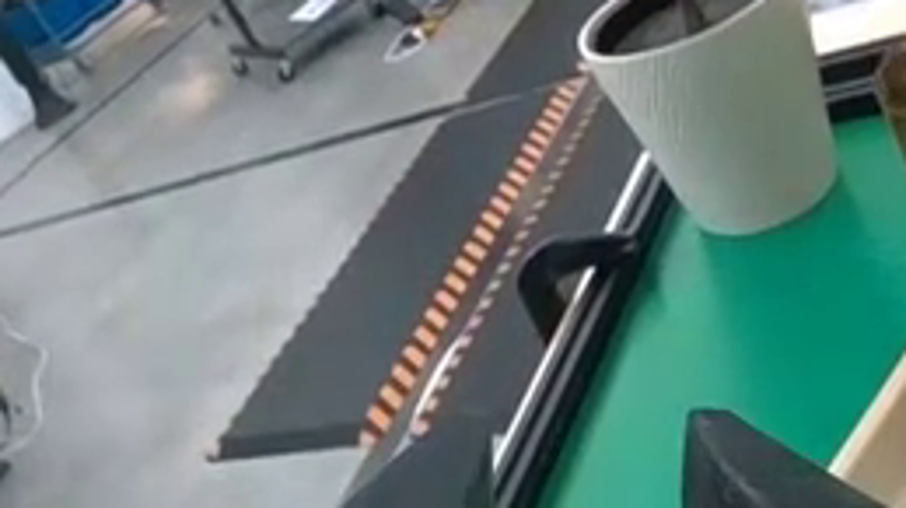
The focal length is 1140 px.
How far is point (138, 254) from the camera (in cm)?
430.4
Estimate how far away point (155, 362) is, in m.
3.424
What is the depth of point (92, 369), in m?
3.582
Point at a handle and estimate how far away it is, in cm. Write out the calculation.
Pixel: (571, 254)
Edge pixels: (526, 310), (600, 236)
Size in pixels = sqrt((600 - 526)**2 + (310 - 236)**2) = 105 px
Real size ~ 6.9 cm
Depth = focal length * real size / size in pixels = 1140 * 6.9 / 105 = 74.9 cm
